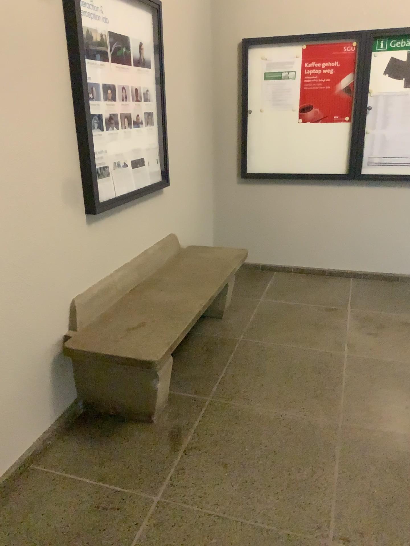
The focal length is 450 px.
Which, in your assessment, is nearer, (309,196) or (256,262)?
(309,196)

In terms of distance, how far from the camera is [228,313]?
11.3 ft

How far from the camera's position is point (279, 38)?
3666mm

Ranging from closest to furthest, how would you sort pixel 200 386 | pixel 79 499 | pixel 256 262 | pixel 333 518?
pixel 333 518 < pixel 79 499 < pixel 200 386 < pixel 256 262

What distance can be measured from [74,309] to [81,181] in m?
0.64

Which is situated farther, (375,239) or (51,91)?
(375,239)

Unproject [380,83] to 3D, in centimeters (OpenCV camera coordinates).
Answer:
(137, -144, 354)

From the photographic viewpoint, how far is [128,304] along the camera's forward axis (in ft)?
8.33

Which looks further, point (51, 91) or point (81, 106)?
point (81, 106)

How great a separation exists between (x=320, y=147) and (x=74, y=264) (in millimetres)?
2466

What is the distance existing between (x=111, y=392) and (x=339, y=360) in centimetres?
138

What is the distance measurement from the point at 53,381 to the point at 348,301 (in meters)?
2.37

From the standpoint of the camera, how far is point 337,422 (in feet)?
7.32

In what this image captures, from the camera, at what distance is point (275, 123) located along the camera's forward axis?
3.89 metres

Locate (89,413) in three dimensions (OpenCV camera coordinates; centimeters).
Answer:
(-59, 76, 234)

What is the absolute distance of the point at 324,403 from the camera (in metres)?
2.38

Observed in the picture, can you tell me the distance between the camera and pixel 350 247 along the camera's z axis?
402 centimetres

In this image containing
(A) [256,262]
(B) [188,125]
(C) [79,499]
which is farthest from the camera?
(A) [256,262]

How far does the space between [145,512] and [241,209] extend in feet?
9.66

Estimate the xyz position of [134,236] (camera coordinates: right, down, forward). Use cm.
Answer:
(-44, -19, 287)

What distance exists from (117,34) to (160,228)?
49.9 inches

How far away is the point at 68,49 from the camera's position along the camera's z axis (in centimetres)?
205

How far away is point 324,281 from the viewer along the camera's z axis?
402 cm
